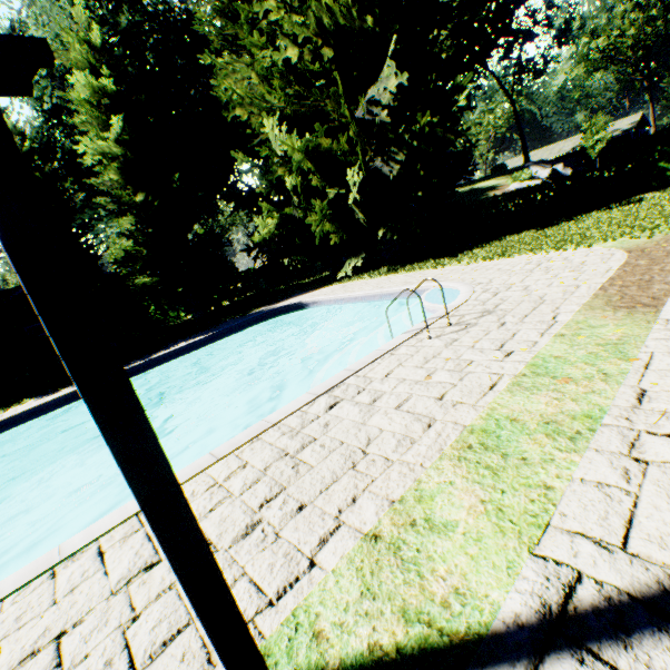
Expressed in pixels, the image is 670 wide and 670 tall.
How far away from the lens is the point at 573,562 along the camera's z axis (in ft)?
6.74

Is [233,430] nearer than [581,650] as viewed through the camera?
No

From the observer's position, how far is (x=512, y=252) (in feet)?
40.0

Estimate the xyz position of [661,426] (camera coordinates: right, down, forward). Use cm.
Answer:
(260, 74, 286)

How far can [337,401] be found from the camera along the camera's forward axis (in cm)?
502

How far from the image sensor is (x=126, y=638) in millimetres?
2380

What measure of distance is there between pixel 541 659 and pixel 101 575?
11.0 ft

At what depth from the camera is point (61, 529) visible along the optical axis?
8.55 metres

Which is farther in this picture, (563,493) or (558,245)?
(558,245)

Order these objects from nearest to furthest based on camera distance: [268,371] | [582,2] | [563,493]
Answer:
[563,493], [268,371], [582,2]

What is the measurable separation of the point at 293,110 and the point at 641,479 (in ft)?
66.4

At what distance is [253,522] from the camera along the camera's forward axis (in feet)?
10.3

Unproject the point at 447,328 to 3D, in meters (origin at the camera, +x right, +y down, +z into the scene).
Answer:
(2.09, -0.10, 6.63)

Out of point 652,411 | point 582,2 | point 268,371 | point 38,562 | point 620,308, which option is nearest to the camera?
point 652,411

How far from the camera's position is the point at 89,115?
18781 millimetres

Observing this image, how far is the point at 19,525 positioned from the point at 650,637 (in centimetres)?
1319

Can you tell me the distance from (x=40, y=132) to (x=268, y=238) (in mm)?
19241

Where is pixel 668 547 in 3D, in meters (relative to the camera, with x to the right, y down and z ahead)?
(1.86, 1.19, 2.00)

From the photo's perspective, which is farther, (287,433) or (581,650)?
(287,433)

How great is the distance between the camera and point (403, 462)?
3337 mm

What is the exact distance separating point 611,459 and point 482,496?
100cm

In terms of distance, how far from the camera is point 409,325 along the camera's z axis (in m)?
9.23

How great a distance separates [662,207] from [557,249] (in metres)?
4.79
